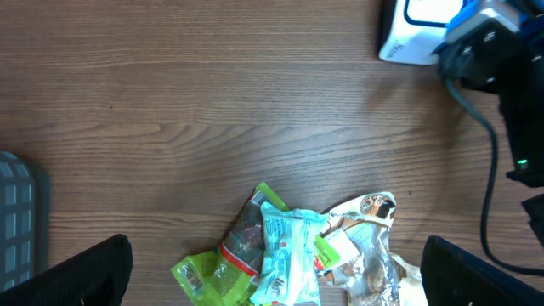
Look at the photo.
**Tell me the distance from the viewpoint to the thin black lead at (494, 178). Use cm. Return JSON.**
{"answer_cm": 38.8}

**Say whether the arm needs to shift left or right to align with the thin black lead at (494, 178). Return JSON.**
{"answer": "right"}

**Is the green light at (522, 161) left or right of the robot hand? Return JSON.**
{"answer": "right"}

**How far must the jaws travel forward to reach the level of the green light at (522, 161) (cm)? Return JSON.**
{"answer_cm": 15.4}

